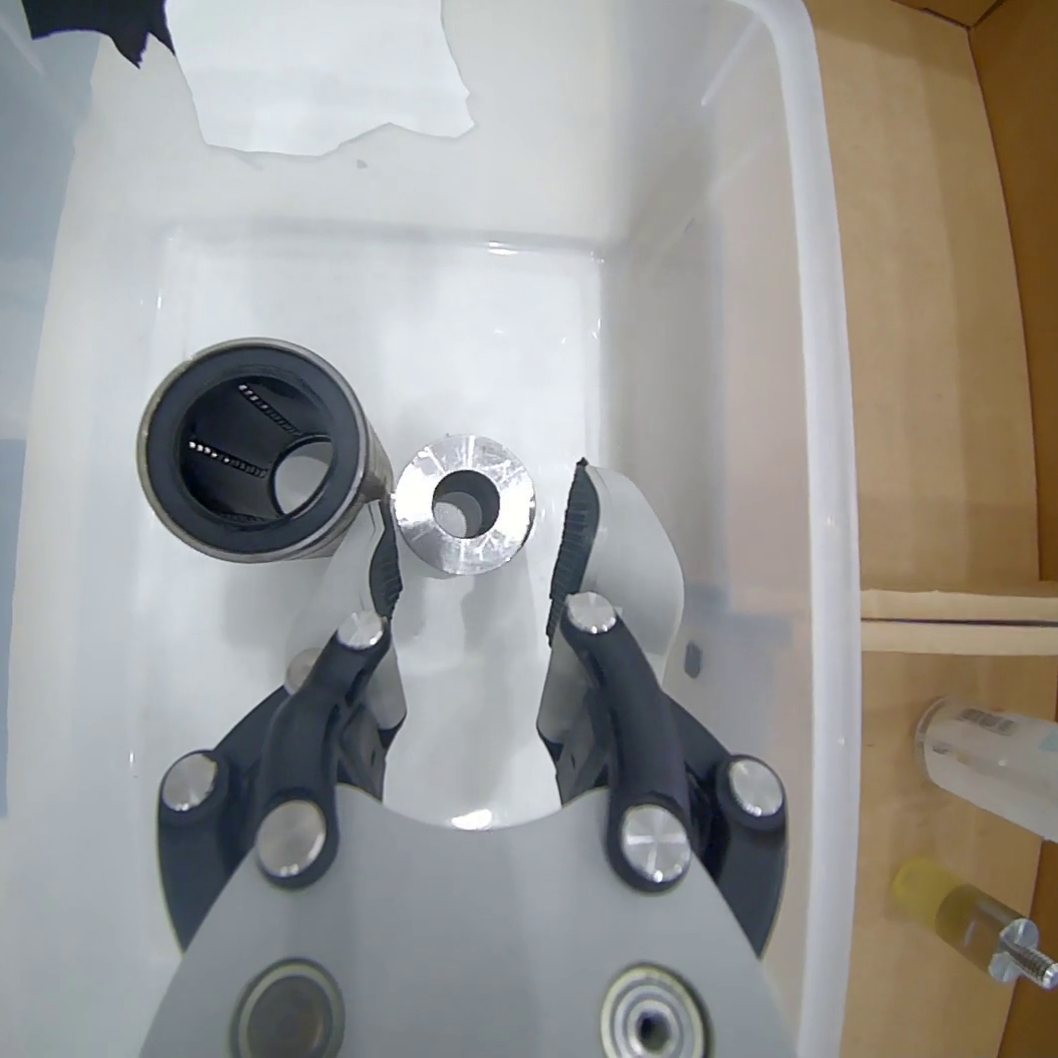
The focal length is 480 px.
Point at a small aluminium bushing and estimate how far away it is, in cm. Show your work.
Position in the image: (467, 517)
Opposite edges: (415, 455), (515, 555)
Span in pixels = √((515 − 415)² + (555 − 455)²) = 141 px
Physical span ≈ 3.8 cm
Distance from the camera = focal length × physical span ÷ span in pixels = 480 × 3.8 ÷ 141 = 12.9 cm
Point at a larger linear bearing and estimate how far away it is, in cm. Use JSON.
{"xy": [255, 463], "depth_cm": 14.2}
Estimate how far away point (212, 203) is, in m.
0.170
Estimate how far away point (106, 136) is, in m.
0.137
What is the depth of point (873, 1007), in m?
0.182
